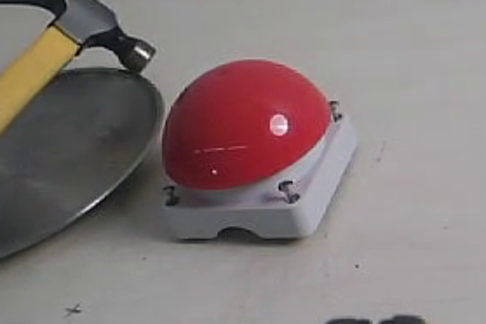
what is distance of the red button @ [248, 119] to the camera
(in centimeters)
43.5 cm

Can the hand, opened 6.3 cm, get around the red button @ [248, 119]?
no

